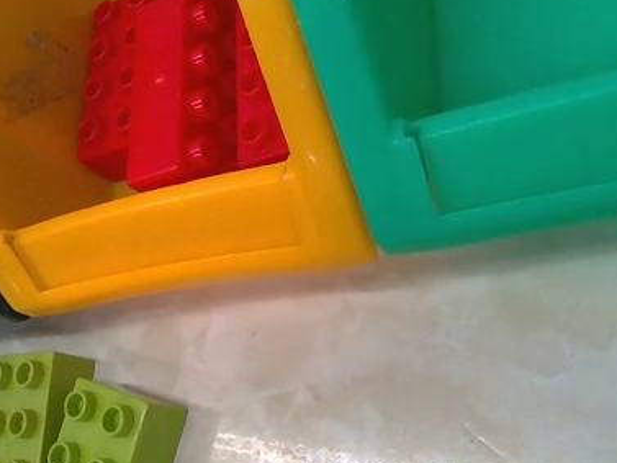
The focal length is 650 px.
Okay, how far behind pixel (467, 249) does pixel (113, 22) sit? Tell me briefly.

In this image, pixel (113, 22) is behind pixel (467, 249) by roughly 6.2 cm.

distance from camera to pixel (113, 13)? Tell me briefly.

The camera is separated from pixel (113, 13) by 23.3 cm.

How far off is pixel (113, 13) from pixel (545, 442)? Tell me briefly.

The Euclidean distance from pixel (545, 442) to pixel (113, 13) measures 19.6 cm.

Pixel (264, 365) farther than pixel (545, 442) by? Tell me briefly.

From the viewpoint, pixel (264, 365) is farther than pixel (545, 442) by approximately 4.0 cm.

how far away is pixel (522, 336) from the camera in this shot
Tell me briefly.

The distance between the lens and pixel (522, 336) is 15.7 cm.

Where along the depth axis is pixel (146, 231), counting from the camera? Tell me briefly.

From where the picture was taken, pixel (146, 231) is about 16.8 cm away.

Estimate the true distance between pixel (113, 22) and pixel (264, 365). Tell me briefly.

distance from pixel (113, 22) to pixel (264, 365) is roughly 13.5 cm

